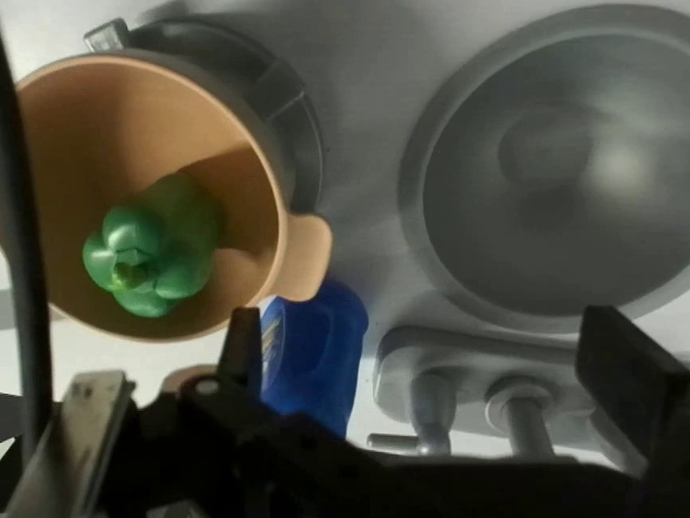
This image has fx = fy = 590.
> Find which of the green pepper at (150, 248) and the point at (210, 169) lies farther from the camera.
the point at (210, 169)
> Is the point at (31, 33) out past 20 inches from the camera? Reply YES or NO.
NO
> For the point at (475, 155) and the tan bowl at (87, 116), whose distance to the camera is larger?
the point at (475, 155)
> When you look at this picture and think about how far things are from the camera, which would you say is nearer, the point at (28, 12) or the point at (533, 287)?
the point at (28, 12)
